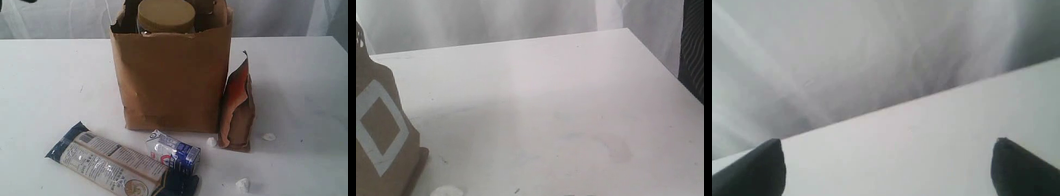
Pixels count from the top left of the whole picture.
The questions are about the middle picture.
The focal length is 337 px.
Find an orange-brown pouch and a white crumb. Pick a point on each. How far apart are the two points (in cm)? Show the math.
Orange-brown pouch: pixel (383, 168), depth ≈ 31.1 cm
White crumb: pixel (447, 194), depth ≈ 35.0 cm
Gap across the image ≈ 5.3 cm
Depth gap = 35.0 − 31.1 = 3.9 cm
Distance = √(gap across the image² + depth gap²) = √(5.3² + 3.9²) = 6.6 cm
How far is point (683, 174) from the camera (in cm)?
36.0
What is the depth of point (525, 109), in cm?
47.8
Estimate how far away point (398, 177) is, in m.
0.34
